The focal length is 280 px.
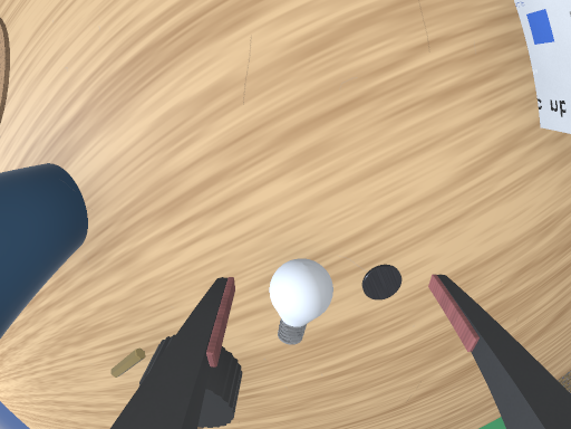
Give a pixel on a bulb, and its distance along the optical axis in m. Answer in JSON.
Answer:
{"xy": [299, 296], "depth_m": 0.100}

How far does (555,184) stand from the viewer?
10.2 centimetres

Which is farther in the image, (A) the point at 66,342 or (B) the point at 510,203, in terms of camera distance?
(A) the point at 66,342

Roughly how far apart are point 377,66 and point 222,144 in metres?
0.066

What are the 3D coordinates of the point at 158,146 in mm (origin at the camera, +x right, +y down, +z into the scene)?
(-52, -28, 107)

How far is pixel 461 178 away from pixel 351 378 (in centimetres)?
12.9

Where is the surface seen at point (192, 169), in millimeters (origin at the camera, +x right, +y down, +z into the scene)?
(-38, -18, 110)

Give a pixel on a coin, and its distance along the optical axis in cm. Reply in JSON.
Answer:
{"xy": [381, 282], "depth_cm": 12.3}

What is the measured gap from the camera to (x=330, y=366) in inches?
5.81

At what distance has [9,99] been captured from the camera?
3.85 inches

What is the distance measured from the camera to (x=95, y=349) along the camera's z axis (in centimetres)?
15.9

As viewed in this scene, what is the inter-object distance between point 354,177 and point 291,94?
0.040 metres

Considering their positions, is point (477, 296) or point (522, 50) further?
point (477, 296)

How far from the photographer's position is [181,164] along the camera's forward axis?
11.0 centimetres

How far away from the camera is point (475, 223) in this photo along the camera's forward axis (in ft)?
0.370

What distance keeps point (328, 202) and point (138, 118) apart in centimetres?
8.6

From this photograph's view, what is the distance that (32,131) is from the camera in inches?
4.12

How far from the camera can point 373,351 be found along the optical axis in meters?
0.142
